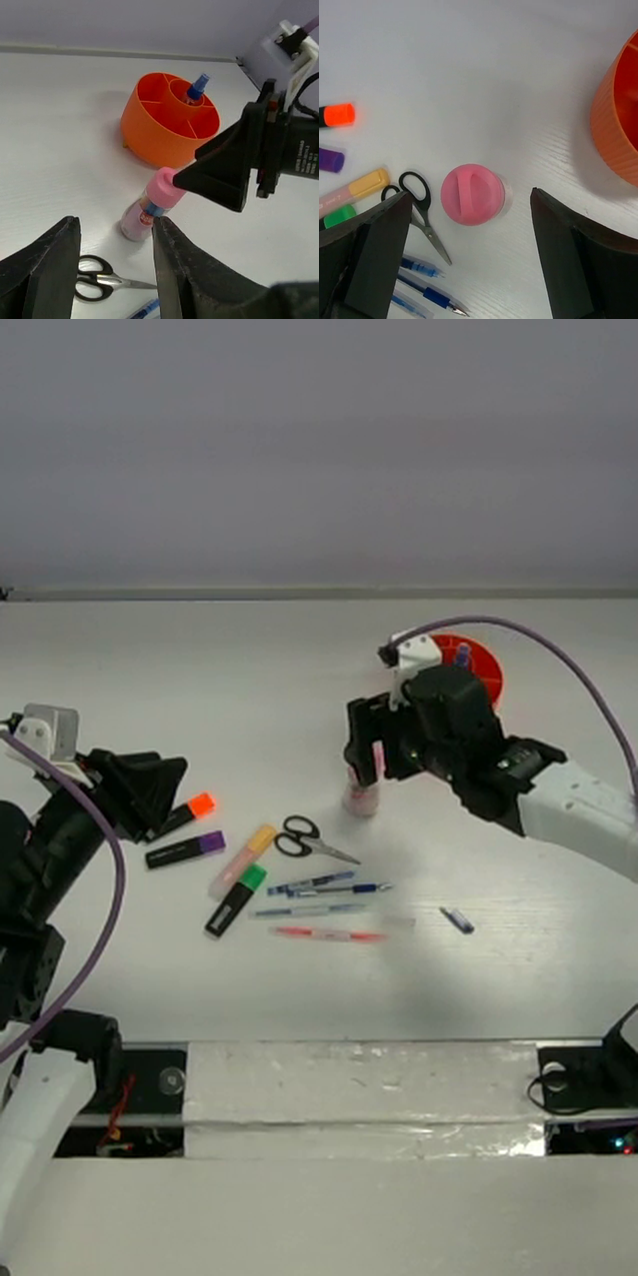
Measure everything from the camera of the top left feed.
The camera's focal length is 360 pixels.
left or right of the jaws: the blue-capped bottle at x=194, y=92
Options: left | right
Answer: right
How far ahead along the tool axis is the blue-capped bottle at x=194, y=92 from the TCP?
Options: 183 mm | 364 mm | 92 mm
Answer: 364 mm
